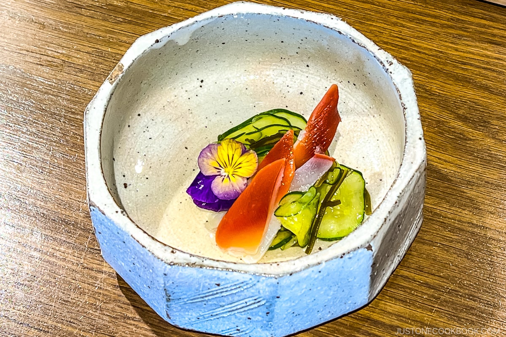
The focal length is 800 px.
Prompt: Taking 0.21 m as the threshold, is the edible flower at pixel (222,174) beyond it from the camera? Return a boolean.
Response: True

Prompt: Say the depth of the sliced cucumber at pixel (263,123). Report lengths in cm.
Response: 33 cm.

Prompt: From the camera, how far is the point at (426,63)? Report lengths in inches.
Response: 15 in.

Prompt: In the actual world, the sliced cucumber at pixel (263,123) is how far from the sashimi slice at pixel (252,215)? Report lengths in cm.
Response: 5 cm.

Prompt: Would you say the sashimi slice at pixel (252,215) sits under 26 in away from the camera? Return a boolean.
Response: True

